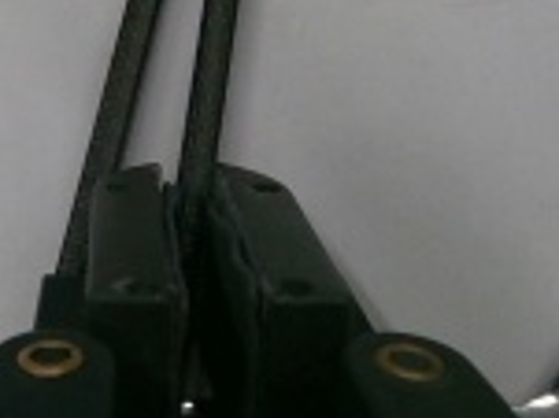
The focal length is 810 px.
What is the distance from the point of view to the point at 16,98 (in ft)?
0.385

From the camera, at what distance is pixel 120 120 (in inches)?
4.49

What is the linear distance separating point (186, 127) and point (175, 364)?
46mm

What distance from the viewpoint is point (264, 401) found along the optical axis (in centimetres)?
7.4

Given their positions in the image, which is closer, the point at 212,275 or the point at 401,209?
the point at 212,275

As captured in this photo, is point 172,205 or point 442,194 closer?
point 172,205

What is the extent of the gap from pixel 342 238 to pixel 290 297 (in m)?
0.046

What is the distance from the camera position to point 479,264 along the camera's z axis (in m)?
0.120

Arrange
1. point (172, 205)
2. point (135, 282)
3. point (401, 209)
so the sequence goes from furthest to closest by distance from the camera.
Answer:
point (401, 209) → point (172, 205) → point (135, 282)

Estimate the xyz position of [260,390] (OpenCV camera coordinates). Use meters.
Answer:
(-0.002, 0.016, 0.073)

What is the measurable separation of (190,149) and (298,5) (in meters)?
0.038

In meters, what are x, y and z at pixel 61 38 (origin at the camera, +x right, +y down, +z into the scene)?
(-0.034, -0.027, 0.122)

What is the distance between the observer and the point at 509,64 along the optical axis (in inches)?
5.16

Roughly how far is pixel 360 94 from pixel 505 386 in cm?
4.5

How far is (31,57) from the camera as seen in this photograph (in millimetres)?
120

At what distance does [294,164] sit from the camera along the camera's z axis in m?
0.121

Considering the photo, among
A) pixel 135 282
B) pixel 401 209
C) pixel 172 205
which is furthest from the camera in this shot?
pixel 401 209

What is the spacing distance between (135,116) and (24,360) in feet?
0.189

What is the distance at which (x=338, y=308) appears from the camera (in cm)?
7.3

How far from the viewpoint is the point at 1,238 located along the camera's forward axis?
0.110 metres

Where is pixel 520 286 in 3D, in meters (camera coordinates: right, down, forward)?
(0.032, 0.010, 0.119)

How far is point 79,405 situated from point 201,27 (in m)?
0.079

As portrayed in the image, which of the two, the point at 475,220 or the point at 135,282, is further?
the point at 475,220
